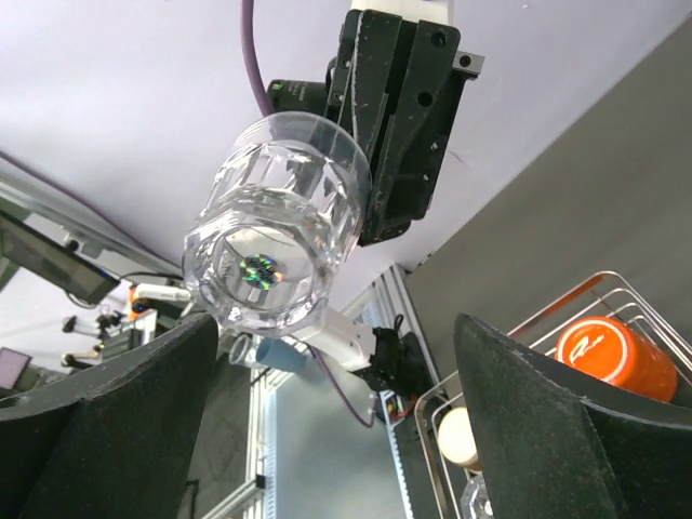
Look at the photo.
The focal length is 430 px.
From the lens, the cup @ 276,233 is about 12 cm away.
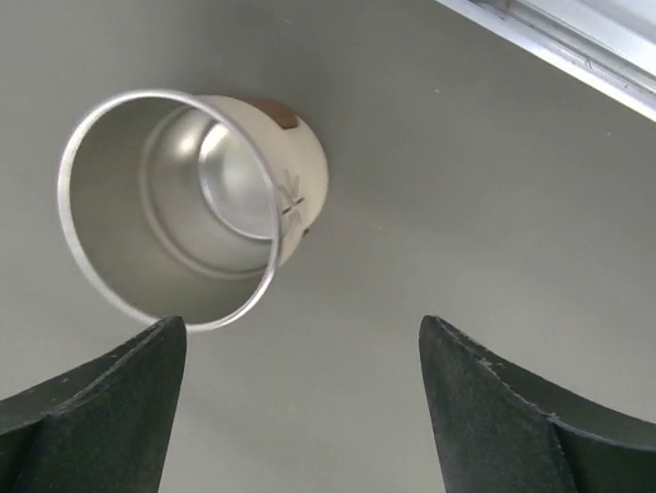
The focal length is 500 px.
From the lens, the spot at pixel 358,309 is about 24 cm away.
